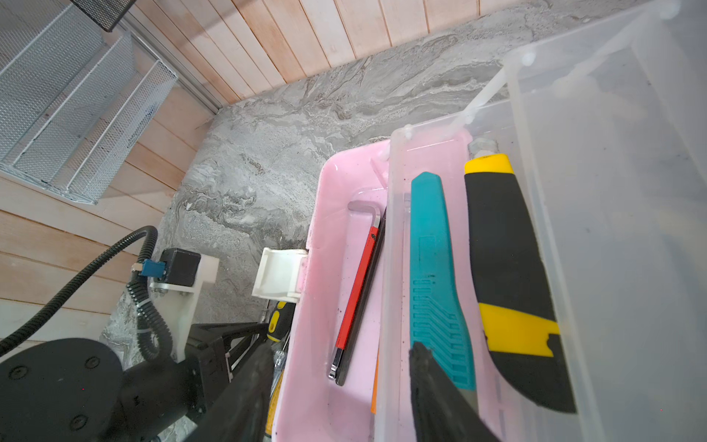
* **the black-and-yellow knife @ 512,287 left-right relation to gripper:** right
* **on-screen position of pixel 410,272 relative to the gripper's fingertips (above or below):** above
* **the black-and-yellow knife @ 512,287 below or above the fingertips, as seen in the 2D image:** above
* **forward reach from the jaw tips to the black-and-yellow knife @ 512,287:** 4.1 centimeters
